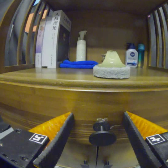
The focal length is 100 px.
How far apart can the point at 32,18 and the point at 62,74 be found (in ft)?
1.083

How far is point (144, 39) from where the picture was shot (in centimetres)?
42.5

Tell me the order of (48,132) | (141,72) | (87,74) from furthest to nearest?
1. (141,72)
2. (87,74)
3. (48,132)

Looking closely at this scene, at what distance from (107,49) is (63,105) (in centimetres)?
42.5

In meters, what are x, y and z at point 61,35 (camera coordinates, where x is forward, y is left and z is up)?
(0.369, 0.099, 0.224)

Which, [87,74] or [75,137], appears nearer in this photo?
[75,137]

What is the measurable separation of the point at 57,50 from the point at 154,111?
37.2 cm

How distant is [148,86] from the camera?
144 millimetres

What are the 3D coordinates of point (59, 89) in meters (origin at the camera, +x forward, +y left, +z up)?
(0.151, 0.037, -0.009)

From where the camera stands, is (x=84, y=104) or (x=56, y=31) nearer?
(x=84, y=104)

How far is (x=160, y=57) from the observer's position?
0.342 metres

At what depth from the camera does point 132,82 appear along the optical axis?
0.149 meters

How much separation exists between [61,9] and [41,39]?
286 mm

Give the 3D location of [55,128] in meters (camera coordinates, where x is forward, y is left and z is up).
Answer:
(0.110, 0.037, -0.061)

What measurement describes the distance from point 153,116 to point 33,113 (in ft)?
0.729

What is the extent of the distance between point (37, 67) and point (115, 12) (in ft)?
1.683

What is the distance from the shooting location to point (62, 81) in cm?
16.4

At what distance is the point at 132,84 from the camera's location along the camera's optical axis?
14.7 centimetres

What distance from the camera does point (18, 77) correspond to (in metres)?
0.176

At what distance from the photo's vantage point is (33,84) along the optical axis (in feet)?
0.545

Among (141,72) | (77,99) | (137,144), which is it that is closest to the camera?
(137,144)

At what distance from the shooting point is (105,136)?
0.358 feet

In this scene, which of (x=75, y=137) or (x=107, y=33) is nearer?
(x=75, y=137)
